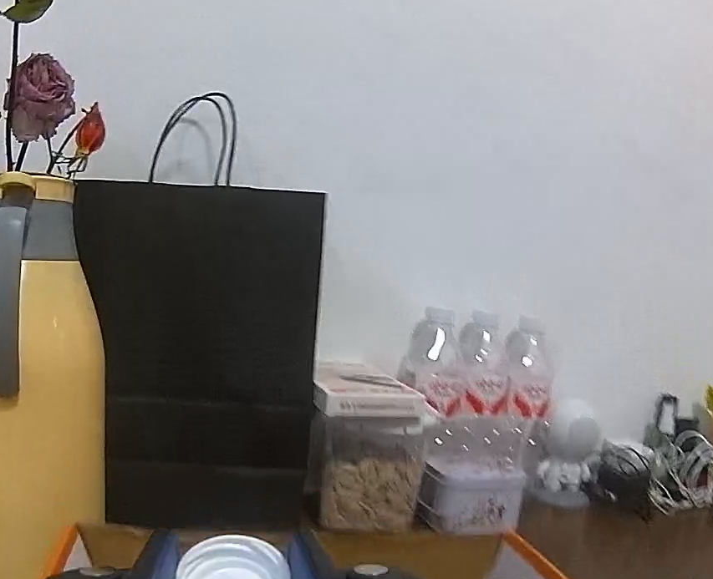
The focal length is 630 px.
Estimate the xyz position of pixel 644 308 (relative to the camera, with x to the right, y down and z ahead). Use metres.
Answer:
(0.420, 0.013, 0.839)

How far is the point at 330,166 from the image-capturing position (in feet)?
2.30

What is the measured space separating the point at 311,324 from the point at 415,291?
0.649ft

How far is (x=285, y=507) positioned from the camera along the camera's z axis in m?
0.57

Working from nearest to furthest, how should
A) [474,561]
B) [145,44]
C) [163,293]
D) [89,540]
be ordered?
[89,540], [474,561], [163,293], [145,44]

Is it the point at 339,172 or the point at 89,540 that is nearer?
the point at 89,540

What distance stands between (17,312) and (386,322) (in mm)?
454

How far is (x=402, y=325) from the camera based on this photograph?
0.73 m

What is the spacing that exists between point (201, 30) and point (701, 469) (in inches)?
33.38

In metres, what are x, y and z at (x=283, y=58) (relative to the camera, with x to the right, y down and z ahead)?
(-0.073, -0.267, 0.681)

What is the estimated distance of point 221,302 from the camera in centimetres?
56.3

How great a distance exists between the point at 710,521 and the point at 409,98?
66.0 cm

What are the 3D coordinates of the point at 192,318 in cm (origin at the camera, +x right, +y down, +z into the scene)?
(-15.0, 2.6, 55.8)

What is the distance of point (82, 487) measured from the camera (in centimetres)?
41.5

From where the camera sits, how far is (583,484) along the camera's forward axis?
774 mm

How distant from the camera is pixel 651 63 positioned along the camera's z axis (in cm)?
83.0

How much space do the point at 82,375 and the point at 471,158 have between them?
0.53 m

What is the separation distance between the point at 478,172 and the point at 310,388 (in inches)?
13.91

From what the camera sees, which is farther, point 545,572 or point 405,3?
point 405,3

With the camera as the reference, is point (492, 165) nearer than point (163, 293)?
No

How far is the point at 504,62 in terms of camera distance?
0.76 m

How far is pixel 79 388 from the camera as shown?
1.354ft

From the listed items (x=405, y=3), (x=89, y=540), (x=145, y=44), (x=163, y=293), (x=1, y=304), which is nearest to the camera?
(x=1, y=304)
